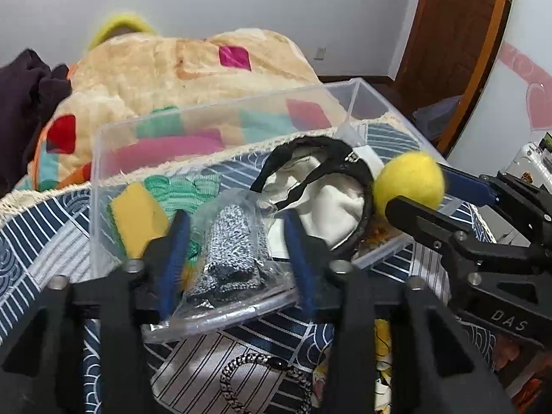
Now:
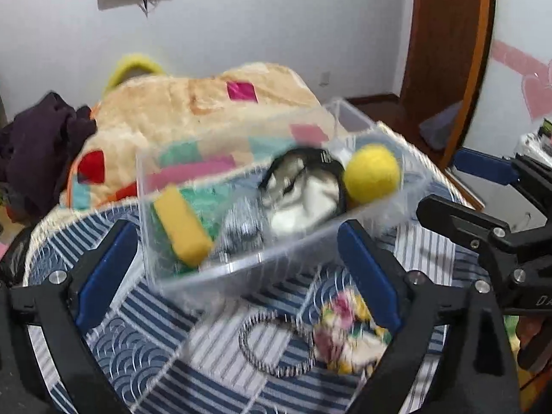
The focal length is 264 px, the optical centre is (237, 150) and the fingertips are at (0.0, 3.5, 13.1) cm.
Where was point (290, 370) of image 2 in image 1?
out of view
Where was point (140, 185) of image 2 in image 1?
[95, 169]
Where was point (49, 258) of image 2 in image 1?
[1, 251]
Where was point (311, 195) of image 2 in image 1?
[324, 206]
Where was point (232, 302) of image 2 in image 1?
[213, 335]
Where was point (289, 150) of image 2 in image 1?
[294, 138]
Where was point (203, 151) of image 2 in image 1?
[187, 122]
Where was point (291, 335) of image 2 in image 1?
[284, 379]
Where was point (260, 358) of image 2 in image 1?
[245, 402]
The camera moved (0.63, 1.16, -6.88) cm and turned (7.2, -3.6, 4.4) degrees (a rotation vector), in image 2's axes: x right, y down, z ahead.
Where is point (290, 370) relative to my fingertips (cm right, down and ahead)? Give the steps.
In image 1: out of view, so can't triangulate
Depth ≈ 14.5 cm
Right of the camera ≈ 4.0 cm
Down from the camera ≈ 16.8 cm
From the fingertips = (right, down, depth) − fingertips = (4.0, 16.8, 14.5) − (0.0, 3.5, 13.1) = (4.0, 13.3, 1.4) cm
Between the fingers? no
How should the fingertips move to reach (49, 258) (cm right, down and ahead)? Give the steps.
In image 1: (1, 251)
Lens distortion: too large to triangulate
Depth ≈ 23.6 cm
Right of the camera ≈ -22.5 cm
Down from the camera ≈ 12.9 cm
From the fingertips = (right, down, depth) − fingertips = (-22.5, 12.9, 23.6) − (0.0, 3.5, 13.1) = (-22.5, 9.4, 10.5) cm
Between the fingers? no
